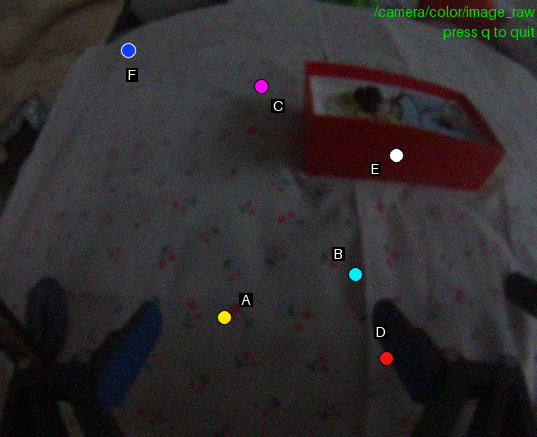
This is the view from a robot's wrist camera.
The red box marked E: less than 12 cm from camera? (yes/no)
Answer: no
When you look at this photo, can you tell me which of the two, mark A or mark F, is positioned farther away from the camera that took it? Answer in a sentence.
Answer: Mark F lies farther out.
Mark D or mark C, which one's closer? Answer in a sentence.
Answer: That would be mark D.
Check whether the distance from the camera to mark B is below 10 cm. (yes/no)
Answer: no
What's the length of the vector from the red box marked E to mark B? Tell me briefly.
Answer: Roughly 9.2 cm in a straight line.
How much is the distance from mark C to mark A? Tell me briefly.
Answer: roughly 24.4 cm
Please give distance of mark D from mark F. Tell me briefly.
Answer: Roughly 64.1 cm in a straight line.
